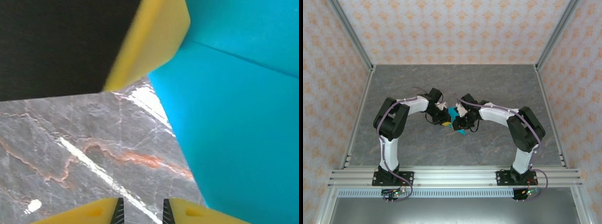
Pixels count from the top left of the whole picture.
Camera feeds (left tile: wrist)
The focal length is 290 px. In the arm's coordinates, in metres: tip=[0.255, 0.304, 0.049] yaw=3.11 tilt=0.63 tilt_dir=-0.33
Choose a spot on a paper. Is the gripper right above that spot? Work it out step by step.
Paper: at (271, 76)
Spot straight below the gripper: (186, 171)
Offset right in the image ~ 0.029 m
Offset up in the image ~ 0.042 m
Image right, in the arm's axes = (cos(yaw), sin(yaw)) = (cos(3.11), sin(3.11)) = (-1.000, 0.032)
Image up, in the arm's axes = (-sin(yaw), cos(yaw)) = (-0.032, -1.000)
Move = offset right * image right + offset up * image up = 0.029 * (-1.000, 0.032) + 0.042 * (-0.032, -1.000) = (-0.030, -0.041) m
Goal = tip + move = (0.255, 0.304) + (-0.030, -0.041) = (0.225, 0.263) m
Length of the move = sqrt((-0.030)**2 + (-0.041)**2) = 0.051 m
Lined up (within 0.02 m)? 0.051 >= 0.02, so no
